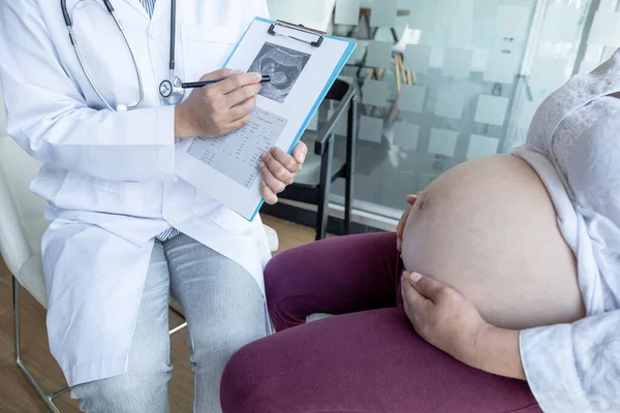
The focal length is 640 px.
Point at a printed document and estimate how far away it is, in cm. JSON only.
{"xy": [269, 115], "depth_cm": 97.7}
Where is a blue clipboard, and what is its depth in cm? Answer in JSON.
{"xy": [327, 85], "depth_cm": 94.0}
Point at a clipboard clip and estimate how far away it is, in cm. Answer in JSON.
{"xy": [299, 29], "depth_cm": 98.6}
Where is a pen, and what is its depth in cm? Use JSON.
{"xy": [215, 82], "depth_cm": 97.1}
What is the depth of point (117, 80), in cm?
100.6
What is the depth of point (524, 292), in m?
0.829
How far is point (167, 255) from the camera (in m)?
1.085
